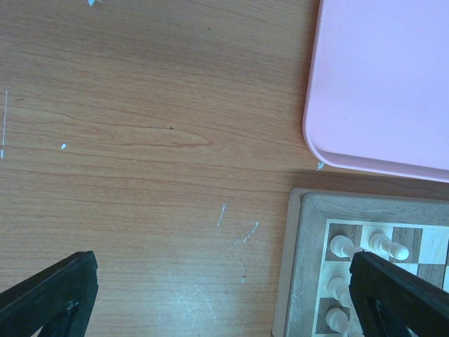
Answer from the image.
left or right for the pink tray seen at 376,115 Right, no doubt.
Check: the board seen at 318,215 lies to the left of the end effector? no
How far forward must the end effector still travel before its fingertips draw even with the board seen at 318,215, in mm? Estimated 107 millimeters.
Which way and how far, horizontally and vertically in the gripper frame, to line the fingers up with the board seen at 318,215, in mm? Shift 74 millimeters to the right and 51 millimeters down.
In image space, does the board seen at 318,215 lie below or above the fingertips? In the camera image, the board seen at 318,215 is above the fingertips.
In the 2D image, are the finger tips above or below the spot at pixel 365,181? In the 2D image, the finger tips are below the spot at pixel 365,181.
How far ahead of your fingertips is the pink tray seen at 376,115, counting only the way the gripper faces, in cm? I'd say 16.9 centimeters.
